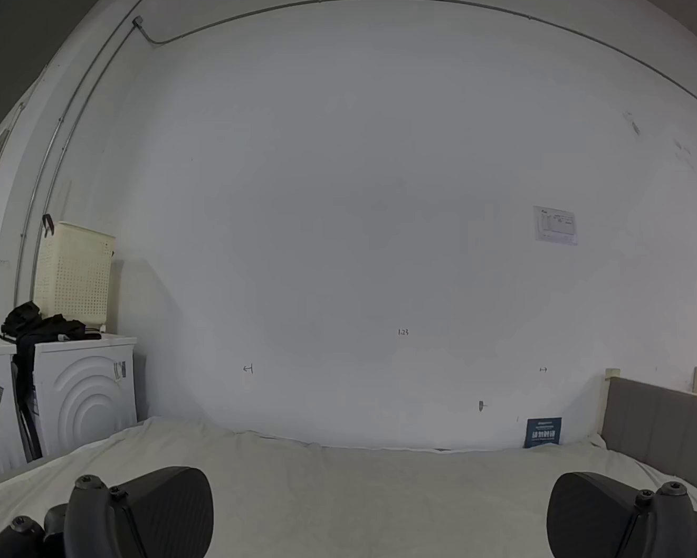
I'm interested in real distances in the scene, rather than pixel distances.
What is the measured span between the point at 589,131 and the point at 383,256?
53.02 inches

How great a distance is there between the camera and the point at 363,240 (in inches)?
48.14

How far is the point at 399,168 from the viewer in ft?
4.102

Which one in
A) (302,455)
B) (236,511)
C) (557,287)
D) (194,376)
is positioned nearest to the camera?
(236,511)

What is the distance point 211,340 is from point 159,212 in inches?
30.52

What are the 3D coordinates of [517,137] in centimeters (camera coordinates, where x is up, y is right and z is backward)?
(71.1, 77.4, -119.7)

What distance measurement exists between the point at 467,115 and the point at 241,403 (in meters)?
1.680

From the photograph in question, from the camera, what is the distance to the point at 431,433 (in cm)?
105.5

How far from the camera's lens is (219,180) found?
4.526 feet

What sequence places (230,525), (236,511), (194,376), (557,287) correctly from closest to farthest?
(230,525)
(236,511)
(557,287)
(194,376)

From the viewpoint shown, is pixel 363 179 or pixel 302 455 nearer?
pixel 302 455

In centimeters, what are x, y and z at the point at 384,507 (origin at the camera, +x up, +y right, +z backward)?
(-57.6, 7.7, -60.6)

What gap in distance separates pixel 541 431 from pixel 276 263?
135.2cm

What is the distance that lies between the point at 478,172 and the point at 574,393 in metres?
1.071

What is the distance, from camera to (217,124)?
1.445 meters

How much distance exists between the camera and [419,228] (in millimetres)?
1197

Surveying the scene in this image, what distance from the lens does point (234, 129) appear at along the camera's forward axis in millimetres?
1417

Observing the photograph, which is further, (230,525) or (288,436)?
(288,436)

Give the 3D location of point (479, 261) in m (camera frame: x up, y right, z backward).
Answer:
(0.084, 0.526, -1.141)

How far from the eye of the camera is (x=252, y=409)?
118.1cm

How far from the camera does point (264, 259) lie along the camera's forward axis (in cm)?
127.6

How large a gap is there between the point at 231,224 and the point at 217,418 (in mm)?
891
